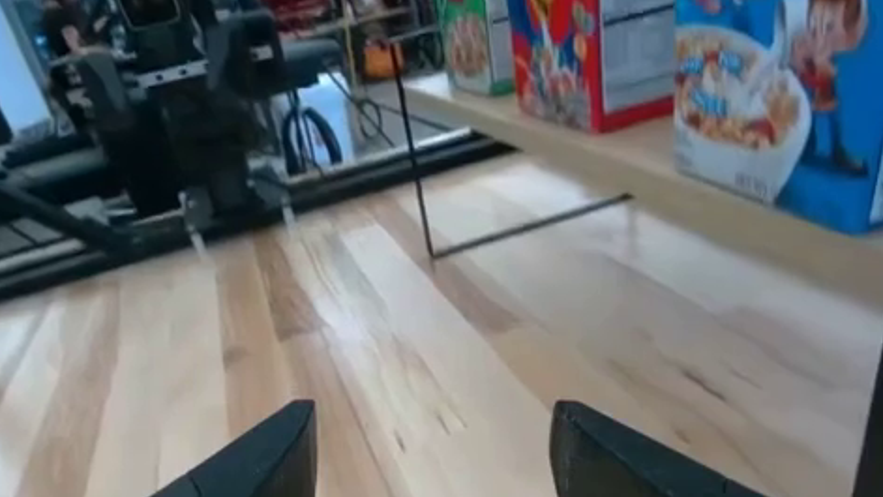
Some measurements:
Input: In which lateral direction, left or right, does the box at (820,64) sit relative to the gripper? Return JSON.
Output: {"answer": "right"}
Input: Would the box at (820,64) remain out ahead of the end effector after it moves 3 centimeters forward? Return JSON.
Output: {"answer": true}
